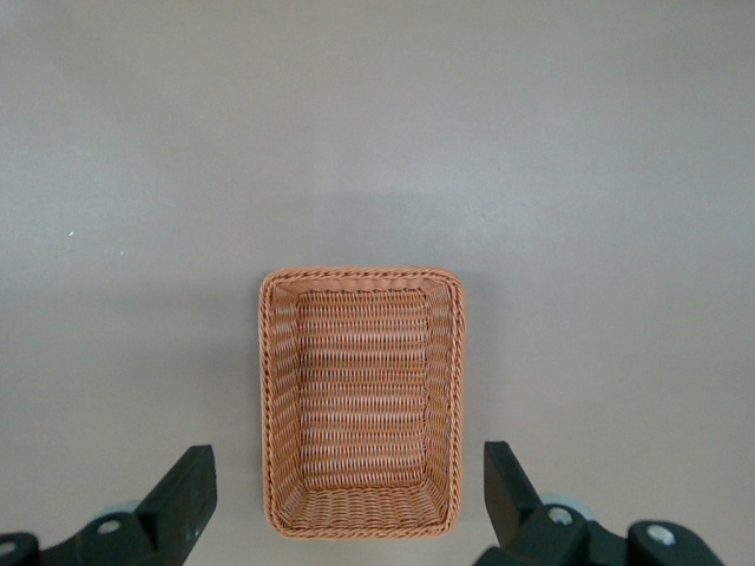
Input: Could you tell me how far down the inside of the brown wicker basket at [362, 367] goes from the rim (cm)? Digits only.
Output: 5.7
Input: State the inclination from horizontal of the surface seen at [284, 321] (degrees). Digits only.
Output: 62
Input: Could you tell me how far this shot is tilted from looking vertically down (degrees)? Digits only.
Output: 5
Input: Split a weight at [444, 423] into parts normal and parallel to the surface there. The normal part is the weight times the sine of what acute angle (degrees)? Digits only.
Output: 27
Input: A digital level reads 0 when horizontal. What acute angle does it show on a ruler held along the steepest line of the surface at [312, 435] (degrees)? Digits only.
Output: 0
